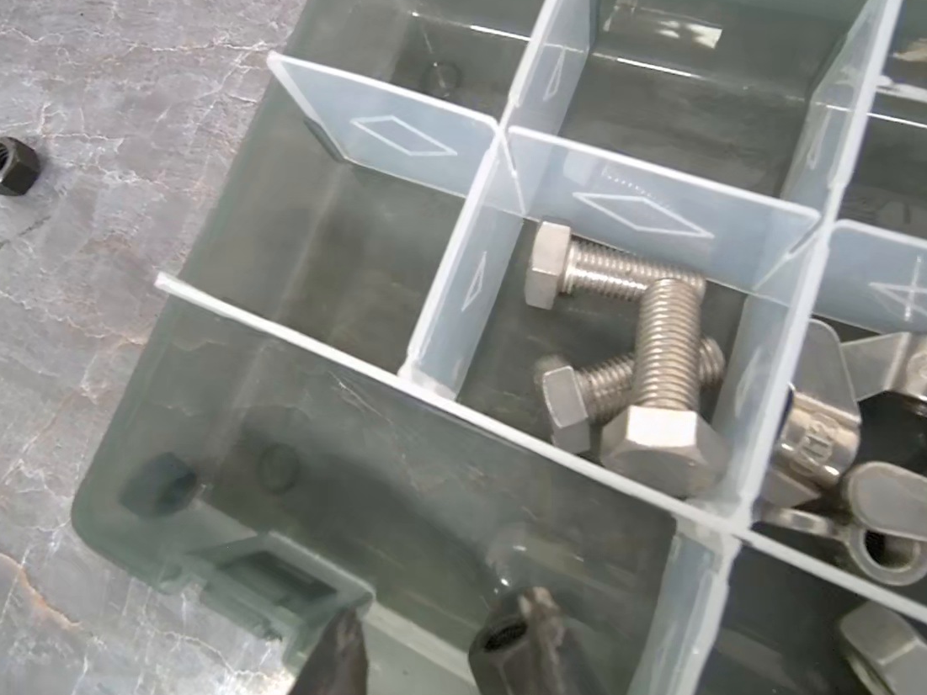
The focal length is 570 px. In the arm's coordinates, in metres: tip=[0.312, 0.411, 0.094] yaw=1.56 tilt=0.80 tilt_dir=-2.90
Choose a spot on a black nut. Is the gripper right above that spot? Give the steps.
Black nut: pixel (3, 163)
Spot straight below the gripper: (503, 584)
Offset right in the picture ≈ -0.211 m
Offset up in the picture ≈ 0.155 m
Picture right, in the arm's axes = (cos(yaw), sin(yaw)) = (cos(1.56), sin(1.56)) = (0.011, 1.000)
Picture up, in the arm's axes = (-sin(yaw), cos(yaw)) = (-1.000, 0.011)
Move = offset right * picture right + offset up * picture up = -0.211 * (0.011, 1.000) + 0.155 * (-1.000, 0.011) = (-0.157, -0.209) m
Goal = tip + move = (0.312, 0.411) + (-0.157, -0.209) = (0.155, 0.202) m
Length of the move = sqrt((-0.157)^2 + (-0.209)^2) = 0.261 m
Lined up (within 0.02 m)? 0.261 >= 0.02, so no
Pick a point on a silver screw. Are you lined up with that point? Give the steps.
Silver screw: pixel (570, 265)
Spot straight below the gripper: (503, 584)
Offset right in the picture ≈ 0.026 m
Offset up in the picture ≈ 0.082 m
Picture right, in the arm's axes = (cos(yaw), sin(yaw)) = (cos(1.56), sin(1.56)) = (0.011, 1.000)
Picture up, in the arm's axes = (-sin(yaw), cos(yaw)) = (-1.000, 0.011)
Move = offset right * picture right + offset up * picture up = 0.026 * (0.011, 1.000) + 0.082 * (-1.000, 0.011) = (-0.082, 0.027) m
Goal = tip + move = (0.312, 0.411) + (-0.082, 0.027) = (0.230, 0.438) m
Length of the move = sqrt((-0.082)^2 + 0.027^2) = 0.086 m
Lined up (within 0.02 m)? 0.086 >= 0.02, so no
